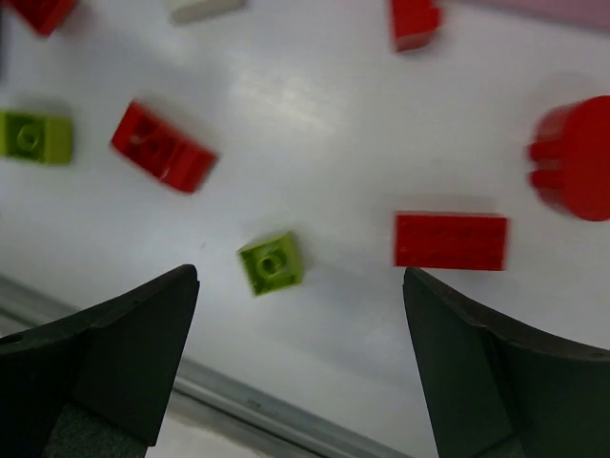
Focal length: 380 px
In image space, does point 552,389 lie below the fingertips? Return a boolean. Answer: True
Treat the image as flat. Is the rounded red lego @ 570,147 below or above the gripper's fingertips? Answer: Above
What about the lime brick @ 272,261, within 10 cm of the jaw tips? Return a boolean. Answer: True
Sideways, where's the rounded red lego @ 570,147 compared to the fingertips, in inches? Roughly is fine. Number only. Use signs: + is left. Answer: -5
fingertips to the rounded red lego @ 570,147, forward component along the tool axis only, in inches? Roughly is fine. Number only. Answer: 3
